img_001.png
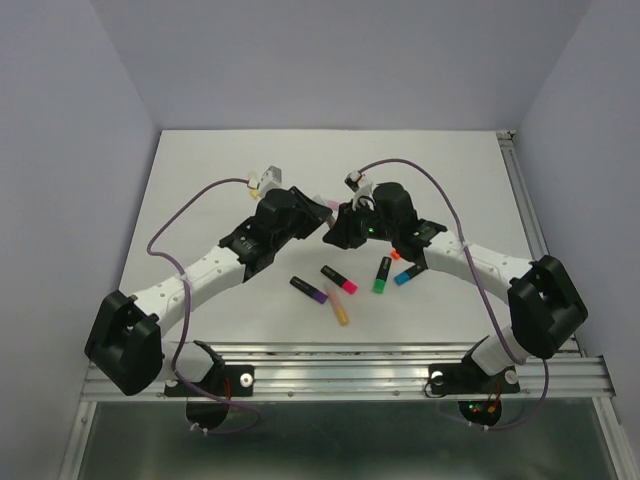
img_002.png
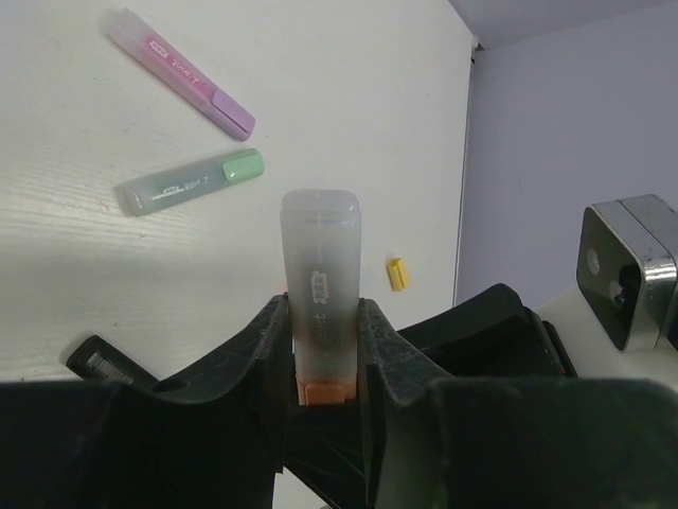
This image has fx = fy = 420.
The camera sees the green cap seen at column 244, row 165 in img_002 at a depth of 0.332 m.
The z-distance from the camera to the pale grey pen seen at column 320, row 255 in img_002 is 0.119 m.
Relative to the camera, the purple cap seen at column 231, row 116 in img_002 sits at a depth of 0.320 m.
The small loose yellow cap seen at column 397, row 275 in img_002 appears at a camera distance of 0.529 m.
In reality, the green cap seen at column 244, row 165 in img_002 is 0.022 m wide.
